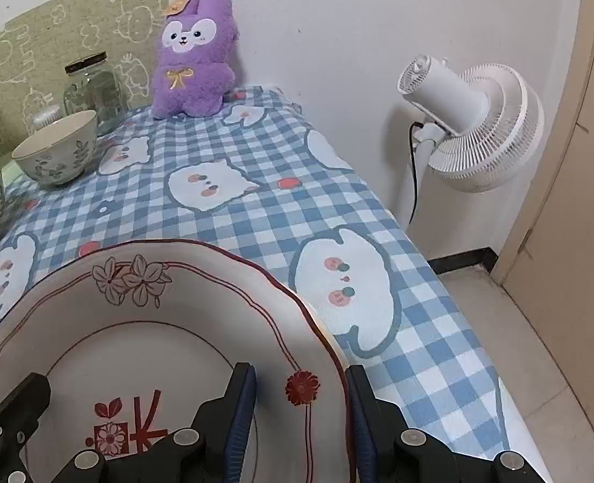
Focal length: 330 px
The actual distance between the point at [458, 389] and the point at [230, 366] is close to 12.5 cm.
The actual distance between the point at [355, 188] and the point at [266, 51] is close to 41.0 cm.
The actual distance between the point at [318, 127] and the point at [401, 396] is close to 62.5 cm.
